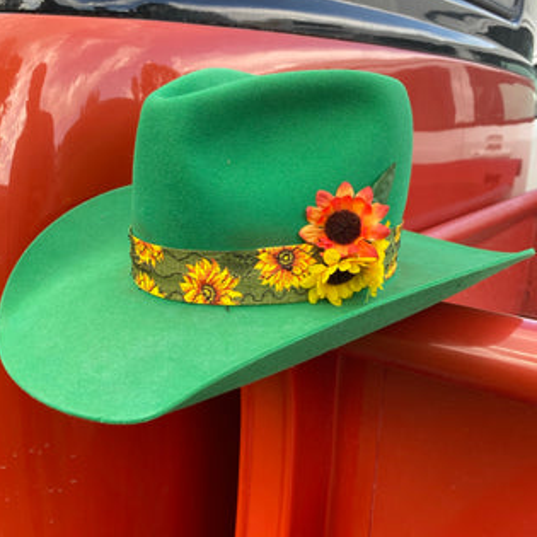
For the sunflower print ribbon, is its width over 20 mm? Yes
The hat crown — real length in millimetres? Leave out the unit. 193
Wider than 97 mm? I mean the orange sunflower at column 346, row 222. No
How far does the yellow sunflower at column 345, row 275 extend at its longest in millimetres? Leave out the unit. 54
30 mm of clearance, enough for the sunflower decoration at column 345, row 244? No
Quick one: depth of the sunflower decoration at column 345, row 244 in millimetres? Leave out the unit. 745
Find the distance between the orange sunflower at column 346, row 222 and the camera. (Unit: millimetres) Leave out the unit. 745
